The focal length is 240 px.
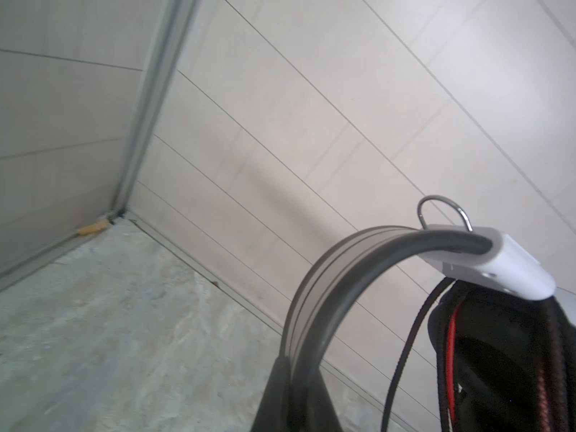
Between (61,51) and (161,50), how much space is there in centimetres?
15.0

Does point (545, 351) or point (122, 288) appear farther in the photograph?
point (122, 288)

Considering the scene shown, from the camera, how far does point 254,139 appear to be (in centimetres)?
47.7

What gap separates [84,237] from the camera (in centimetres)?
49.5

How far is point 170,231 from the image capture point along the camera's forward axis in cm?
61.4

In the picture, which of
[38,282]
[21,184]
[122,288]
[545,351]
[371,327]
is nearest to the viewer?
[545,351]

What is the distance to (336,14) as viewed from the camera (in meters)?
0.37

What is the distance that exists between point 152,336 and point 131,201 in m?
0.32

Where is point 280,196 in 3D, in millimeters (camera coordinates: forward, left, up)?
(513, 17, 36)

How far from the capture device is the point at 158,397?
385 mm

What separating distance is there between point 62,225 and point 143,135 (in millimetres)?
231

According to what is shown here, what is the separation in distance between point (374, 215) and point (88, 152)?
0.54 meters

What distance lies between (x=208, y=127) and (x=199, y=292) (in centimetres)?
34.0

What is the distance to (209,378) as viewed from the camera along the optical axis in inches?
17.72

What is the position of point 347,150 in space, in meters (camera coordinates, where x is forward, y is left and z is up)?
(0.442, -0.108, 0.109)

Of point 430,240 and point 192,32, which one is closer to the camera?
point 430,240

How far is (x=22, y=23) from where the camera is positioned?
263mm

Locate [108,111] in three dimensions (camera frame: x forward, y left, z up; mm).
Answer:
(422, 303, 165)

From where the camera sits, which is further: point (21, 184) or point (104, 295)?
point (104, 295)

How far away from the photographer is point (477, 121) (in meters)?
0.38

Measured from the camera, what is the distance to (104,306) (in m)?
0.43

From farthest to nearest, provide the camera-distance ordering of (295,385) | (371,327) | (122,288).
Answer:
(371,327) → (122,288) → (295,385)

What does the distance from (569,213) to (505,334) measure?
46.8 cm
